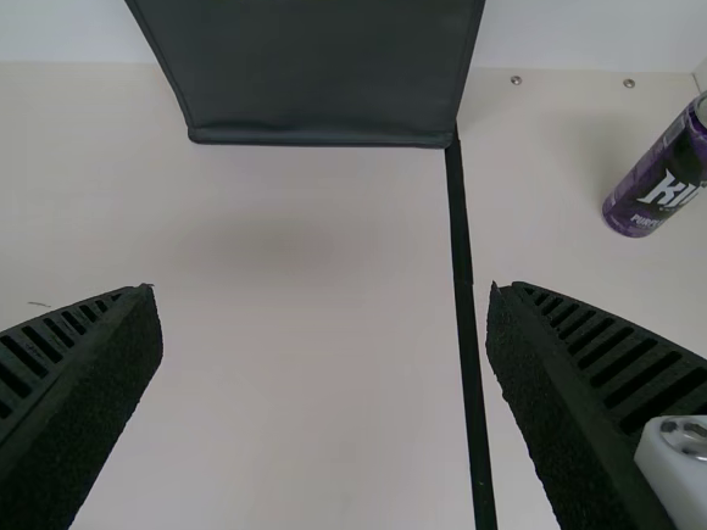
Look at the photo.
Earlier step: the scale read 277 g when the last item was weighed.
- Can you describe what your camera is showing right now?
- I see a pale surface with a purple drink can on the right, a long black strip running down it, a dark panel at the top, and my two dark gripper fingers at the sides.
- How far would I have to move to get from the purple can at x=680, y=163 to the black strip at x=465, y=293 in a straight line? Tell me briefly.
- Approximately 0.211 m.
- Quick one: depth of the purple can at x=680, y=163? Tell me briefly.
- 0.391 m, roughly.
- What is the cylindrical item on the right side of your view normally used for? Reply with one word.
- Drinking
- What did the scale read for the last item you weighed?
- 277 g
